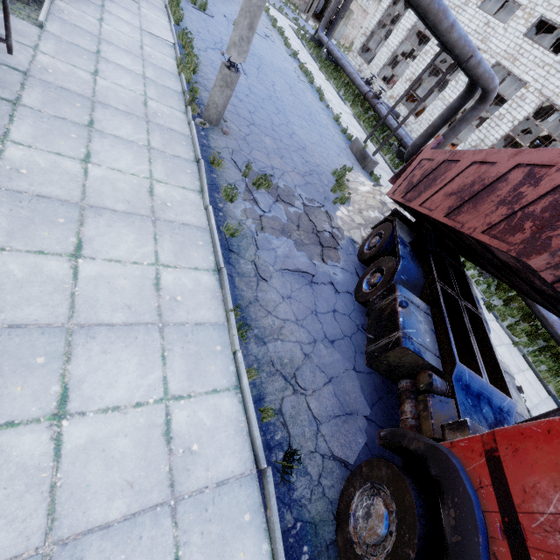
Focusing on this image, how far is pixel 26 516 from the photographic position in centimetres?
233

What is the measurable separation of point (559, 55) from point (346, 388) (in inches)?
900

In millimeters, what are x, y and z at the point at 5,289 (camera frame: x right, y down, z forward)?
(-3060, 102, 3123)

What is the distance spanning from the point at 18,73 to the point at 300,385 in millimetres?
7298

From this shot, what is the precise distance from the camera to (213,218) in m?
5.40

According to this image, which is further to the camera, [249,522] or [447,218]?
[447,218]

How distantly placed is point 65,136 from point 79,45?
3.55m

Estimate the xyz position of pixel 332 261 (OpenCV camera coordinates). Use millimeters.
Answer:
(1343, -477, 7102)

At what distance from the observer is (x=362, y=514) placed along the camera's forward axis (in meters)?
3.29

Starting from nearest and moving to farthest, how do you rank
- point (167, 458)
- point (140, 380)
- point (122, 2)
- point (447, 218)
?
point (167, 458) < point (140, 380) < point (447, 218) < point (122, 2)

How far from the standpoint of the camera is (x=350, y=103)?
20.7 metres

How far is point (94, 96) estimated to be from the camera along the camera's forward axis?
5.72 metres

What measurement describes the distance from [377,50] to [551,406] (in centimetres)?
3404

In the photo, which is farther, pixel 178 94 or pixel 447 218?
pixel 178 94

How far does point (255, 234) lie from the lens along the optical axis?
607 cm

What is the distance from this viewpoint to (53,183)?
4.16 m

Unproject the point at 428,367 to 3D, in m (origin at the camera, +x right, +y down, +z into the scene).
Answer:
(2.26, 1.33, 4.26)

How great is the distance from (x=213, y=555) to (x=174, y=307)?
2829 mm

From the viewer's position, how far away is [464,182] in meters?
5.21

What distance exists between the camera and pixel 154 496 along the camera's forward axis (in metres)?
2.81

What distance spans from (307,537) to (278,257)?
14.7 feet

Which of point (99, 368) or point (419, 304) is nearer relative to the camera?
point (99, 368)

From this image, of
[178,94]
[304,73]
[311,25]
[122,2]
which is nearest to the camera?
[178,94]
